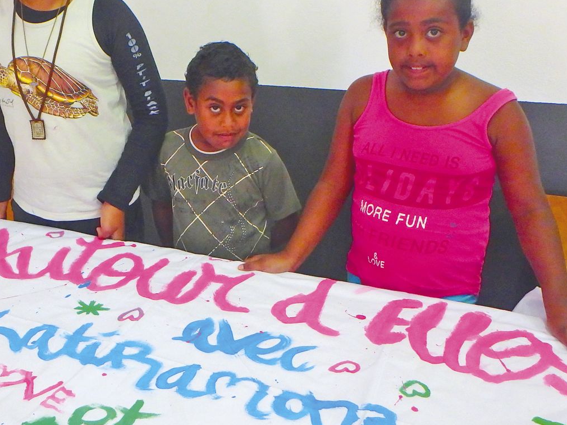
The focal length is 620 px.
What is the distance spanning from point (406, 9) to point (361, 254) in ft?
1.71

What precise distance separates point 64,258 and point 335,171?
0.60 m

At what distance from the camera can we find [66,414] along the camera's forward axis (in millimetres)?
831

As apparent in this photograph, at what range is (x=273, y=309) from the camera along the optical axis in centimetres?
109

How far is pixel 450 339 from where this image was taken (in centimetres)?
103

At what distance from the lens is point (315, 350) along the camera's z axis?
3.24ft

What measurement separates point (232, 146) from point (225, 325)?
0.54 metres

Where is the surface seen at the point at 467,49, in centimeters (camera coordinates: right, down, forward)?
(53, -48, 184)

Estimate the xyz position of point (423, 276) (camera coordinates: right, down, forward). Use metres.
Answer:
(0.28, 0.13, 1.32)

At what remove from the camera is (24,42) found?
1.31 m

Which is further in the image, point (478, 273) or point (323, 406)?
point (478, 273)

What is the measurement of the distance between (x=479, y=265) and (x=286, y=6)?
1.04m

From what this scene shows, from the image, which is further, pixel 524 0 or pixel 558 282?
pixel 524 0

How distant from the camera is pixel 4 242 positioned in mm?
1274

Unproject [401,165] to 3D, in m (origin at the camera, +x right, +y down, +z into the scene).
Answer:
(0.23, -0.10, 1.28)

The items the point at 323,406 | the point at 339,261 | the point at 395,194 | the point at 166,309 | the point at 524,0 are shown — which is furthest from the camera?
the point at 339,261

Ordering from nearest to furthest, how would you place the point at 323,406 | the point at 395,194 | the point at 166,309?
the point at 323,406 → the point at 166,309 → the point at 395,194

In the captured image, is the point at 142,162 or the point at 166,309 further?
the point at 142,162

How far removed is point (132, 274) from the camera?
1186mm

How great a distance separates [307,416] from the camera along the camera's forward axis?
2.80 feet

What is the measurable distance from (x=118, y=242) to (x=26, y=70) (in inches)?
17.6

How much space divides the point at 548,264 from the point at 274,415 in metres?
0.60

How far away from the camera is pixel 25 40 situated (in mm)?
1303
